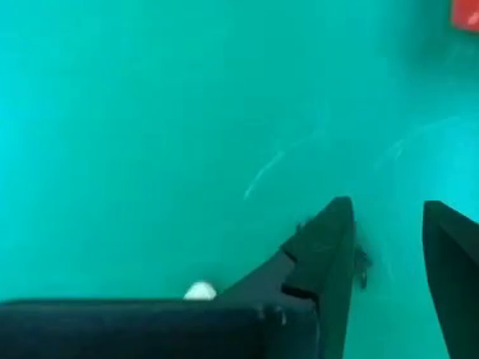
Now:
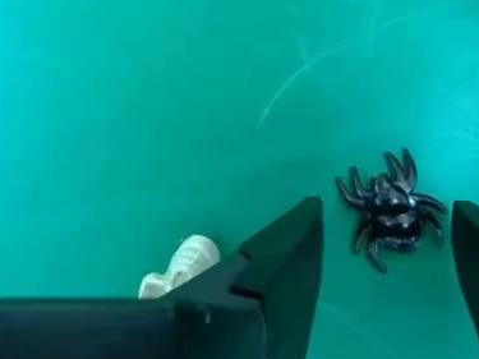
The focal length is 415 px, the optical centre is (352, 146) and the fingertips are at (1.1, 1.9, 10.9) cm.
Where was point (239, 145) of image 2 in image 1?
[232, 212]
